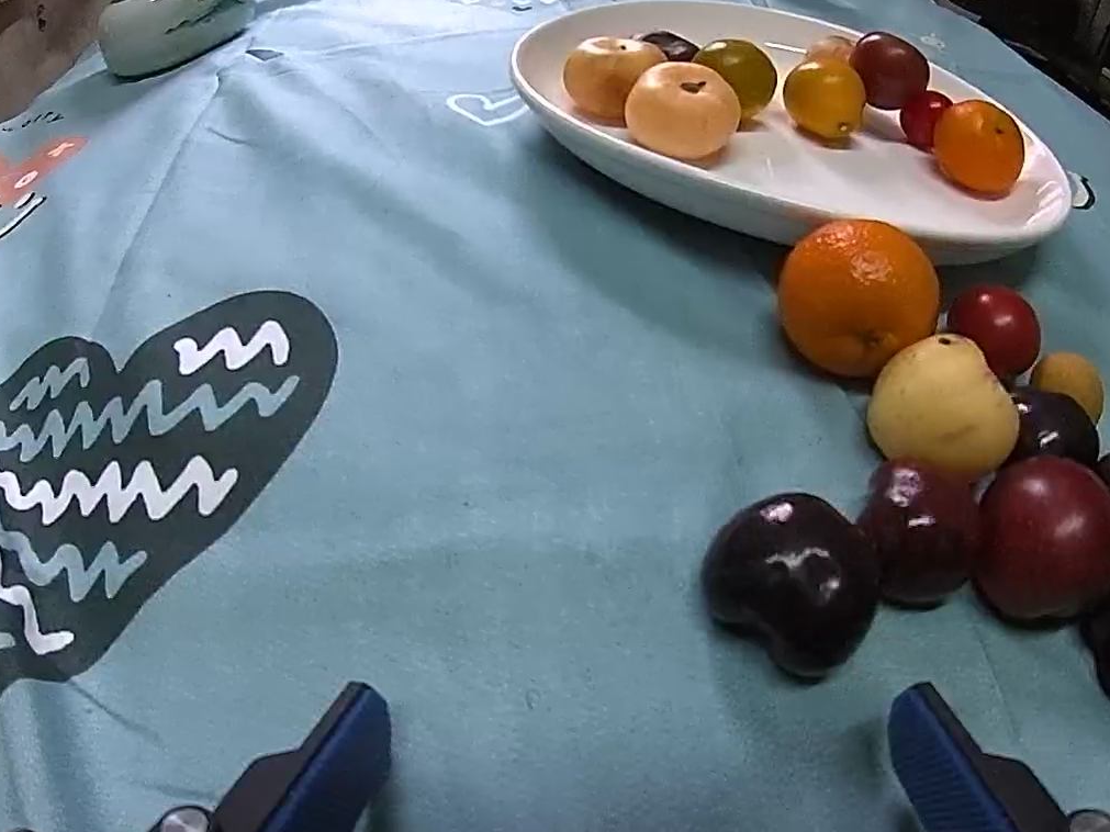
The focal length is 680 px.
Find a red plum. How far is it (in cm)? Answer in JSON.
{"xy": [1050, 537], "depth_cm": 12.8}
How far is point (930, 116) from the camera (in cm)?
26.5
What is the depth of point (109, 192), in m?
0.226
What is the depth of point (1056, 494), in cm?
13.1
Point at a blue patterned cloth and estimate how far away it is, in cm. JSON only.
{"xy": [306, 243], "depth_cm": 20.5}
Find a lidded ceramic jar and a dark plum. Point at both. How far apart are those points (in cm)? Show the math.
Lidded ceramic jar: at (176, 13), depth ≈ 30.2 cm
Dark plum: at (791, 578), depth ≈ 12.2 cm
Gap across the image ≈ 51.5 cm
Depth gap = 30.2 − 12.2 = 18.0 cm
Distance = √(gap across the image² + depth gap²) = √(51.5² + 18.0²) = 54.6 cm
